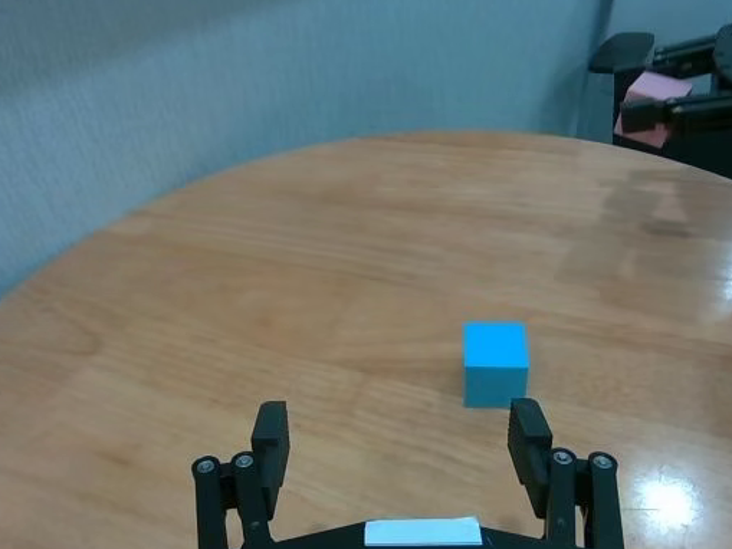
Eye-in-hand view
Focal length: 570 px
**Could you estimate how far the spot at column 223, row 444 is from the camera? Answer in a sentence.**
The depth is 28 cm.

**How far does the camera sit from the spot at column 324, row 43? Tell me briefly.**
About 60 cm.

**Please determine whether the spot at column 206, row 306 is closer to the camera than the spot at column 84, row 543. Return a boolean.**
False

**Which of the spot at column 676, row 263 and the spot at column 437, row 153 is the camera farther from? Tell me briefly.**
Looks like the spot at column 437, row 153.

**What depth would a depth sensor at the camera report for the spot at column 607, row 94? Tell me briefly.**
Maybe 129 cm.

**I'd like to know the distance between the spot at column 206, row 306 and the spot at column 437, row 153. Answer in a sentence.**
The distance is about 25 cm.

